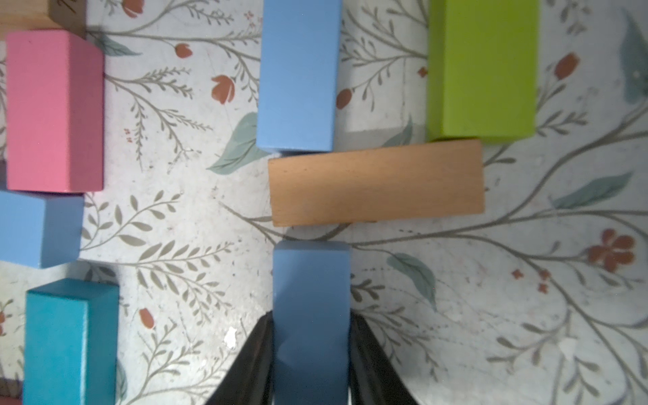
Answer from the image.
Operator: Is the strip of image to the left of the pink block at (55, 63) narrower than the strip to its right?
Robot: Yes
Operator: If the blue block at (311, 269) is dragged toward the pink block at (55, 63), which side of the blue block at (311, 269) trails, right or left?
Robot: Right
